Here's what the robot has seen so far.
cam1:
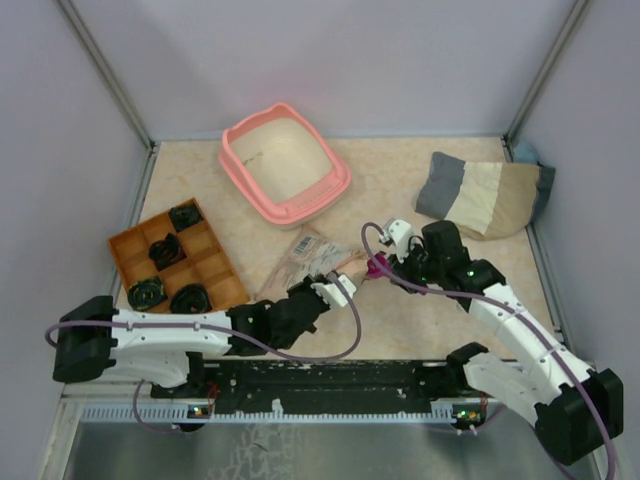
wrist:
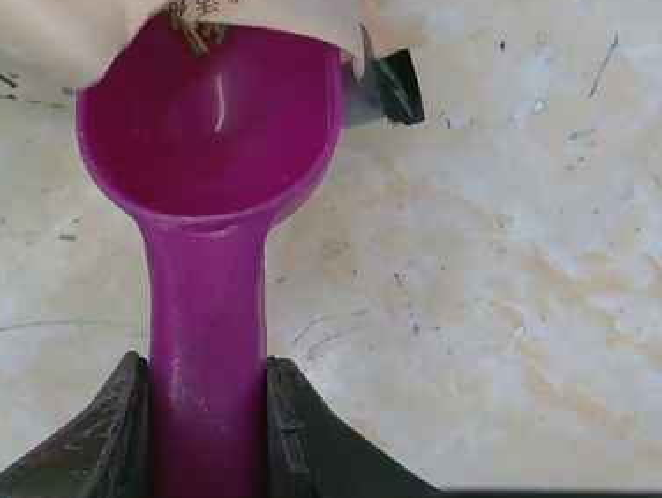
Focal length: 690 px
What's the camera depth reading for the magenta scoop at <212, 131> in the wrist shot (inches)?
about 6.6 in
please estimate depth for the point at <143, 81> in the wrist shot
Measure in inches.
about 6.5 in
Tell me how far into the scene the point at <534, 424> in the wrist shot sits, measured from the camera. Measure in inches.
about 10.8 in
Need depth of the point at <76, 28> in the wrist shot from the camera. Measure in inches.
about 5.3 in
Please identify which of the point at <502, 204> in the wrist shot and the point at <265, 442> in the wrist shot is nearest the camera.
the point at <265, 442> in the wrist shot
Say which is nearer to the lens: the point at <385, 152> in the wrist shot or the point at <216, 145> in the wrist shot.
the point at <216, 145> in the wrist shot
